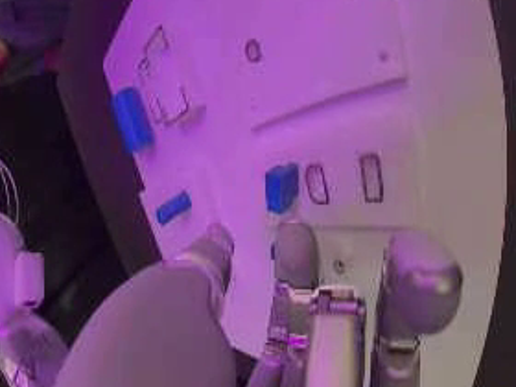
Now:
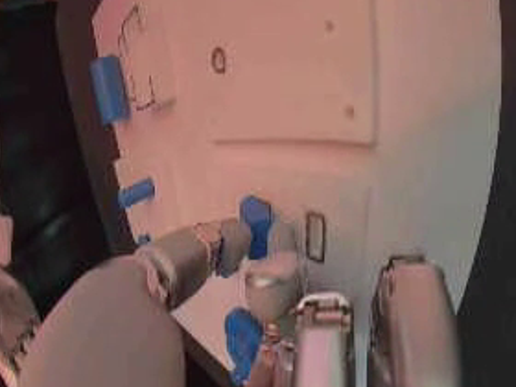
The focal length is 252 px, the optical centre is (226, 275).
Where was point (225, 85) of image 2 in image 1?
[262, 71]
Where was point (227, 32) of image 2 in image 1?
[258, 24]
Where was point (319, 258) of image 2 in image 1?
[376, 198]
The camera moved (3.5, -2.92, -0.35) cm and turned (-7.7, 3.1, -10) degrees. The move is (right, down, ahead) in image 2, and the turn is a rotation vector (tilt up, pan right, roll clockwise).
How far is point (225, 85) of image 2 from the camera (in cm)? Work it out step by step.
Same point in image 1: (262, 71)
Lens distortion: too large to triangulate
Estimated depth ≈ 12.8 cm
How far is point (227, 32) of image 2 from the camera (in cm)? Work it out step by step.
Same point in image 1: (258, 24)
Lens distortion: too large to triangulate
Estimated depth ≈ 11.1 cm
